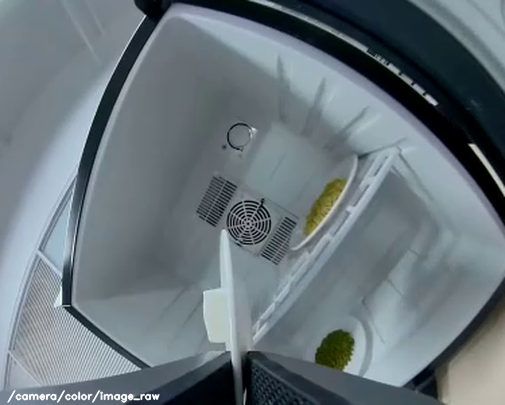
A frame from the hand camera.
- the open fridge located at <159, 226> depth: 0.349 m
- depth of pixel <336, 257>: 0.345 m
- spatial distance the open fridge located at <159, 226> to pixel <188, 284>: 0.135 m
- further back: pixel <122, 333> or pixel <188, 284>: pixel <188, 284>
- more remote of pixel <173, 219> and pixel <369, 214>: pixel <173, 219>
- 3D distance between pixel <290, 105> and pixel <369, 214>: 0.215 m
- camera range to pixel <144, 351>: 0.200 m
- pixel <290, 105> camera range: 0.246 m
